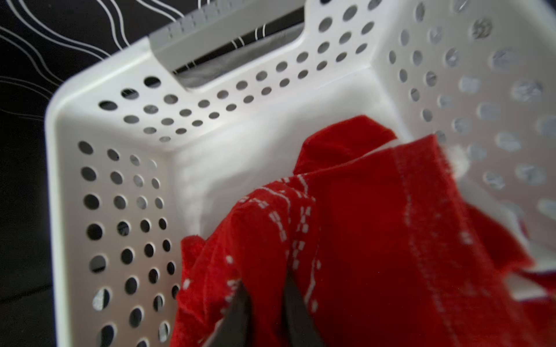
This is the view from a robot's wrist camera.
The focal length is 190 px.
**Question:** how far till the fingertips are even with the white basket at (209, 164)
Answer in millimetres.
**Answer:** 87 mm ahead.

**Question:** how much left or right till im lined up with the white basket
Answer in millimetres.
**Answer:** Approximately 53 mm to the left.

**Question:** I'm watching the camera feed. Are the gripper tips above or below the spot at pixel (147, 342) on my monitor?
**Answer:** The gripper tips appear above the spot at pixel (147, 342) in the picture.

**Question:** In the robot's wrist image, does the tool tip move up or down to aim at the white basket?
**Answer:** In the picture, up.

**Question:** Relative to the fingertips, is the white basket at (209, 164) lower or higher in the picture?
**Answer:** In the picture, the white basket at (209, 164) appears higher than the fingertips.

